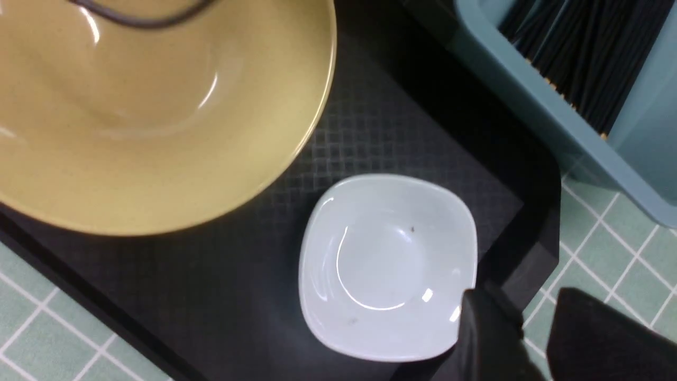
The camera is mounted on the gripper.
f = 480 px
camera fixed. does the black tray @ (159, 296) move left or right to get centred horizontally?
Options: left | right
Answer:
right
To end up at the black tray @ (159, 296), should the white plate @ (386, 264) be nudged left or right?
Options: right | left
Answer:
left
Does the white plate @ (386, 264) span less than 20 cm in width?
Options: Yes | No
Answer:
Yes
